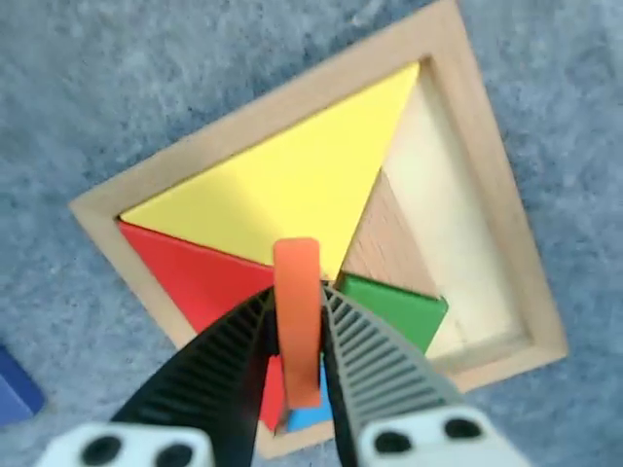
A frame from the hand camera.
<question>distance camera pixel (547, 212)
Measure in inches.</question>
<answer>5.3 inches</answer>
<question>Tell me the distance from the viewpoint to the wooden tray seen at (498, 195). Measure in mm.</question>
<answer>126 millimeters</answer>
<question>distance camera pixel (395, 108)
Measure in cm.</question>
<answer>11.6 centimeters</answer>
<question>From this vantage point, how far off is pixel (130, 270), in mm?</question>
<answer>139 millimeters</answer>
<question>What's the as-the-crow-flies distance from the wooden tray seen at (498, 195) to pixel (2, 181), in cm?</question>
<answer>14.9 centimeters</answer>
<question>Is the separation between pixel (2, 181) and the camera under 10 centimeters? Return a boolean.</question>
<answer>False</answer>
